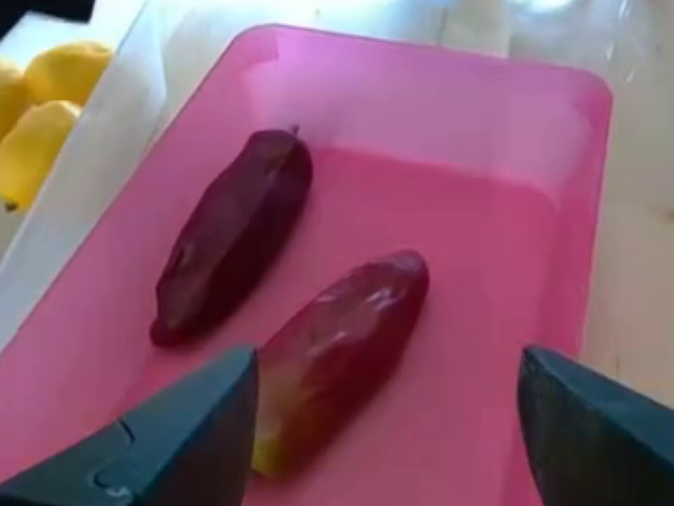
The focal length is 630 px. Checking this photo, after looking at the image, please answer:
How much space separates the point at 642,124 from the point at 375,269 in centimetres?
19.8

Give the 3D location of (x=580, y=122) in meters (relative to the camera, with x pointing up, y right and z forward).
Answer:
(0.061, 0.114, 0.294)

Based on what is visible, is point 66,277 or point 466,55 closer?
point 66,277

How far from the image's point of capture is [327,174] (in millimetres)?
347

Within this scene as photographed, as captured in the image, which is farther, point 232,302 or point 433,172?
point 433,172

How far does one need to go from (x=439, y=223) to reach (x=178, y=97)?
19.2 centimetres

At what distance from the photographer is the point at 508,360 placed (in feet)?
0.886

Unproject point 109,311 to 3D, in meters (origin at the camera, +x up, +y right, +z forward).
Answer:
(-0.024, -0.094, 0.257)

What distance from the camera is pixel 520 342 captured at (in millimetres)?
275

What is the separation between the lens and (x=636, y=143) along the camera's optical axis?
13.78 inches

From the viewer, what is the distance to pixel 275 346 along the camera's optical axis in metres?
0.244

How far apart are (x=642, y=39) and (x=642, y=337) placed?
23.1 centimetres

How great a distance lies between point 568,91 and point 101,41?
0.262 meters

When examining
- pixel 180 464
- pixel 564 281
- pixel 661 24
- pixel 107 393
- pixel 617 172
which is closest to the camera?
pixel 180 464

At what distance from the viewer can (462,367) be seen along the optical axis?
0.270 meters

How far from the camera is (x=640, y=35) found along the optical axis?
413mm

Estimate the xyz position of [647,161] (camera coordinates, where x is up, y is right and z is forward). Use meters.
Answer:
(0.050, 0.169, 0.341)

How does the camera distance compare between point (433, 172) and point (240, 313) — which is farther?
point (433, 172)

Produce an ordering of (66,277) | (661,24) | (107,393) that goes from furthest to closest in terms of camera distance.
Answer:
(661,24), (107,393), (66,277)

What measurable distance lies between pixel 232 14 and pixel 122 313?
0.910ft

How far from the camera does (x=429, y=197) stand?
0.332 m

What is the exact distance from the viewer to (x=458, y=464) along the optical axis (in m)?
0.243

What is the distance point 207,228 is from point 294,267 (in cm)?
4.8
